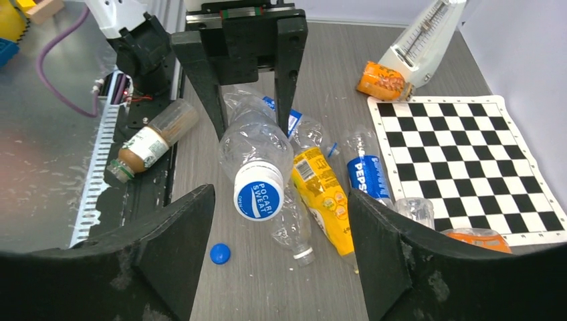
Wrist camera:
If you ran a tape measure from the lens to each object, which of the bottle seen at <156, 137> or the cap seen at <259, 180> would give the larger reading? Answer: The bottle
Viewing this image upside down (turned, not mirrored), which side of the bottle seen at <156, 137> is the cap seen at <259, 180> on, right or left? Answer: Left
If the picture were reflected across its vertical centre line, is the cap seen at <259, 180> then to the right or left of the bottle seen at <156, 137>? Answer: Left
